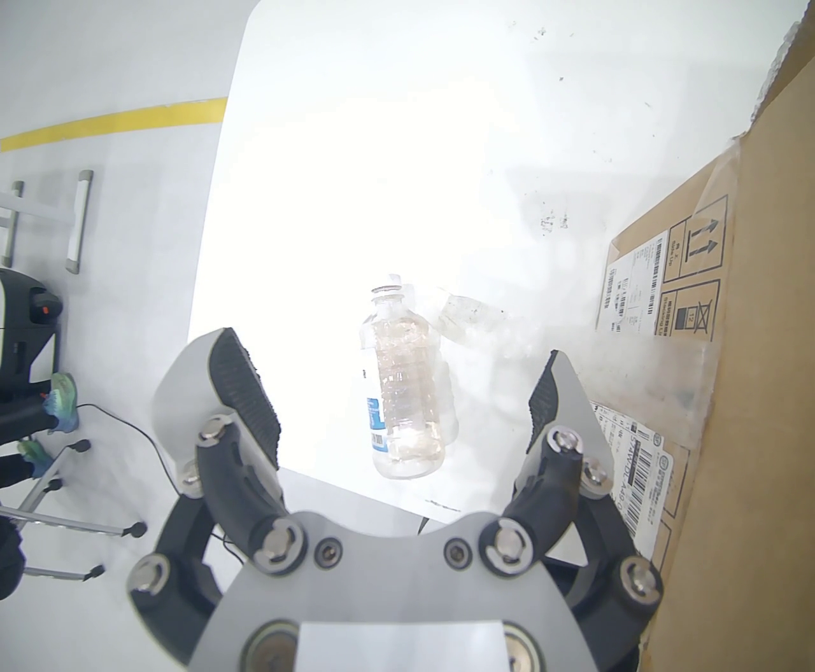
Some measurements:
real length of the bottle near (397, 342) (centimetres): 20
